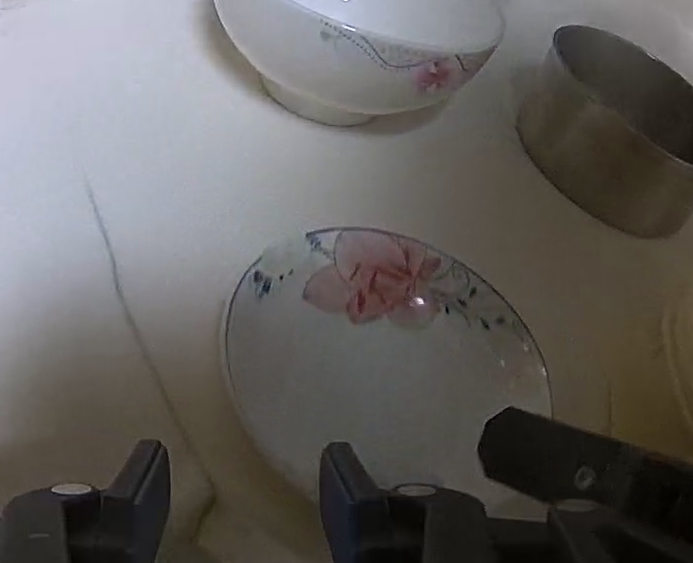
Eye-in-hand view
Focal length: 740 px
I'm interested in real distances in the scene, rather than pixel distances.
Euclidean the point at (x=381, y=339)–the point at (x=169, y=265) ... 7.2 cm
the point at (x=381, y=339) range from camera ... 23.7 cm
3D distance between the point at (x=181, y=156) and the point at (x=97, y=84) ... 5.3 cm
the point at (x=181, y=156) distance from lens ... 26.9 cm
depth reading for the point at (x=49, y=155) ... 24.8 cm
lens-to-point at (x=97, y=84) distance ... 28.3 cm
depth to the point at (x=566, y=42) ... 35.5 cm
